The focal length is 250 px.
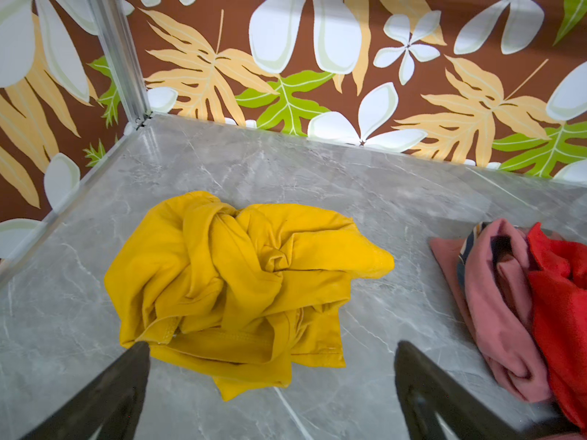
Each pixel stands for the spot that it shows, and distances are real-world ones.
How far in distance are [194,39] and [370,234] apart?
426 millimetres

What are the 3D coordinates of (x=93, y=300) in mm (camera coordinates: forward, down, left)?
(248, 81, 216)

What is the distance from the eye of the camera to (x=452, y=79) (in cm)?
43.6

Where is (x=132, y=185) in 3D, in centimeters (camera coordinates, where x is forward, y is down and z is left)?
(35.1, -4.9, 24.3)

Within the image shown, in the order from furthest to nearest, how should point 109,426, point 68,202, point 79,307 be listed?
point 68,202 → point 79,307 → point 109,426

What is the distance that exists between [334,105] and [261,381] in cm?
44.5

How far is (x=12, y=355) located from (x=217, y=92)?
0.461m

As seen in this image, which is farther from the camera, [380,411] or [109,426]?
[380,411]

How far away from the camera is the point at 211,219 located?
21.4 cm

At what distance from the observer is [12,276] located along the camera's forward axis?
247 millimetres

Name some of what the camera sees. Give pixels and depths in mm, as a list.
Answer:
- cloth (245,281): 197 mm

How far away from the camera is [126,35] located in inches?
15.92

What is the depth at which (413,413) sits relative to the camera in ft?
0.285

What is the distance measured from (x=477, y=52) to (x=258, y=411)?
54.2cm

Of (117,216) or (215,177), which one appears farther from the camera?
(215,177)

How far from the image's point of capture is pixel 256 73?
448 millimetres

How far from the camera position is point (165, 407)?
20.7 cm

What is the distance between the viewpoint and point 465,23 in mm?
382
